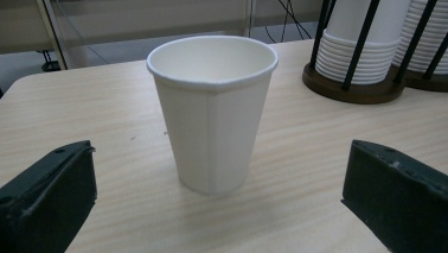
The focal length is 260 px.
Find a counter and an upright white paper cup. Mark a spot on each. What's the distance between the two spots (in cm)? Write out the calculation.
Counter: at (95, 124), depth ≈ 25.4 cm
Upright white paper cup: at (212, 114), depth ≈ 13.5 cm
Difference across the image ≈ 11.0 cm
Depth difference = 25.4 − 13.5 = 11.9 cm
Distance = √(difference across the image² + depth difference²) = √(11.0² + 11.9²) = 16.2 cm
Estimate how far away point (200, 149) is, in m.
0.154
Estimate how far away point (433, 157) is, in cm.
20.3
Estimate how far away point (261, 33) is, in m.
2.012
